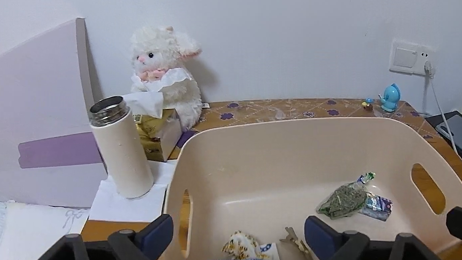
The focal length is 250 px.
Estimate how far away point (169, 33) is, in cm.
45.1
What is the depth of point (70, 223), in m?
0.637
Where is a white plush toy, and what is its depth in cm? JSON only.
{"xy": [160, 51], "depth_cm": 45.0}
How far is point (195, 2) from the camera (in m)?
0.477
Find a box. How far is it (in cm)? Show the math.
Location: (158, 135)
Edge pixels: (156, 118), (165, 161)
Size in the image = sqrt((165 - 156)**2 + (161 - 118)**2) = 44 px
True size ~ 8.1 cm
Depth = focal length * true size / size in the image = 250 * 8.1 / 44 = 46.0 cm
